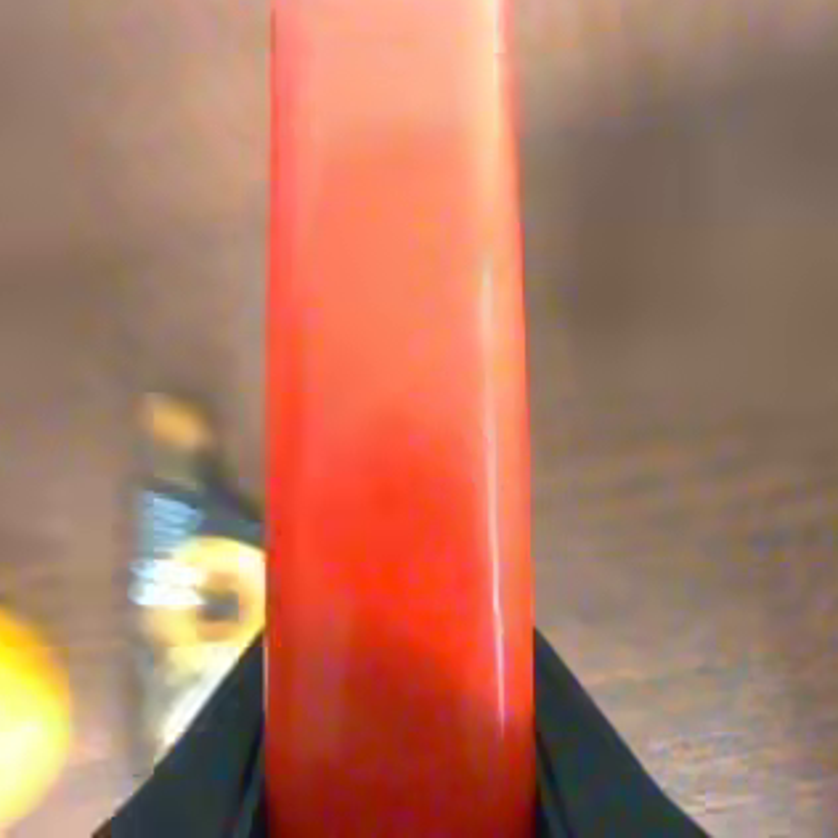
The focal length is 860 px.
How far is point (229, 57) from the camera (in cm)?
21.8
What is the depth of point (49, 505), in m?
0.21
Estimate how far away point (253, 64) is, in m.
0.22
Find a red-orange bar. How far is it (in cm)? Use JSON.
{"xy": [385, 388], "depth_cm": 6.9}
